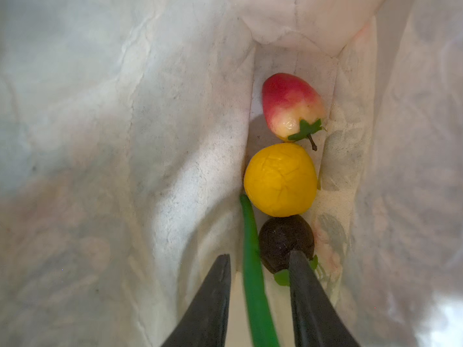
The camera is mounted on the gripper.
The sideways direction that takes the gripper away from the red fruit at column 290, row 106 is left.
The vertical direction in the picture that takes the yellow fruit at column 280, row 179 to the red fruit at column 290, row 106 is up.
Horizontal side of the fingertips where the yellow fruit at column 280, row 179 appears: right
